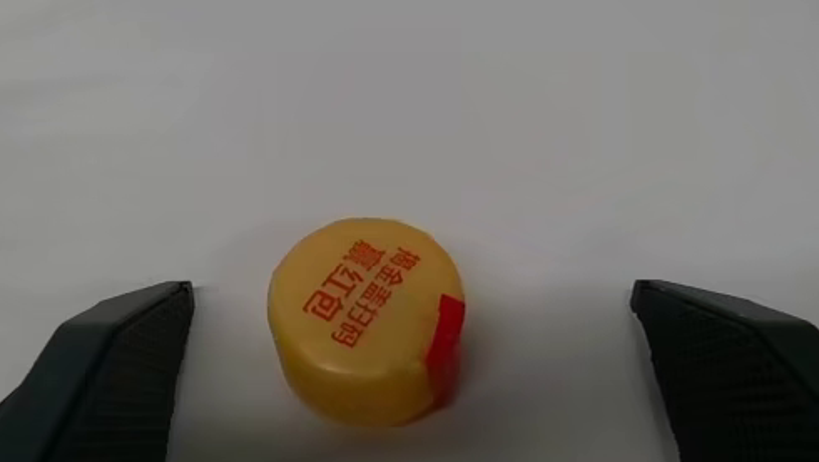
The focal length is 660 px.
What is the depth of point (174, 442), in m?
0.098
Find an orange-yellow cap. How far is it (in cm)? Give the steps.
Position in the image: (366, 302)
Endpoints: (356, 424), (373, 219)
Size in the image = √((373 - 356)² + (424 - 219)²) = 206 px
Actual size ≈ 3.0 cm
Distance = focal length · actual size / size in the image = 660 · 3.0 / 206 = 9.6 cm
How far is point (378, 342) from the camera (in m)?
0.089
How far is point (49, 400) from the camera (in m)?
0.063
